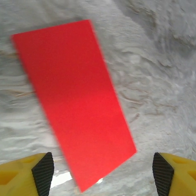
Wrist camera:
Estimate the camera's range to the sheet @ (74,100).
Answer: 0.195m
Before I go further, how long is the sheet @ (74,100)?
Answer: 0.192m
